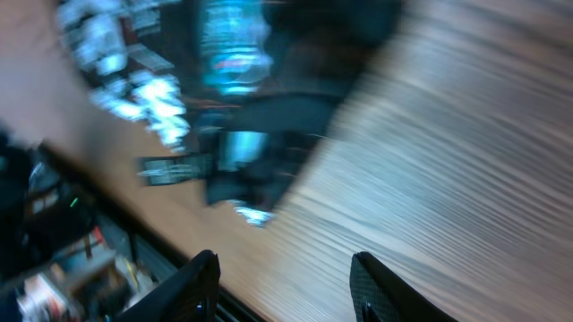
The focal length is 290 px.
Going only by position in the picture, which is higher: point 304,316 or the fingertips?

the fingertips

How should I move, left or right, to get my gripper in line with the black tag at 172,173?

left

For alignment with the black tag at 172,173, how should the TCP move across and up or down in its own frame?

left 4.4 inches, down 2.3 inches

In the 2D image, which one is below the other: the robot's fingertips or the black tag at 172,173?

the robot's fingertips

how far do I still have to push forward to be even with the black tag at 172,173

7.1 inches

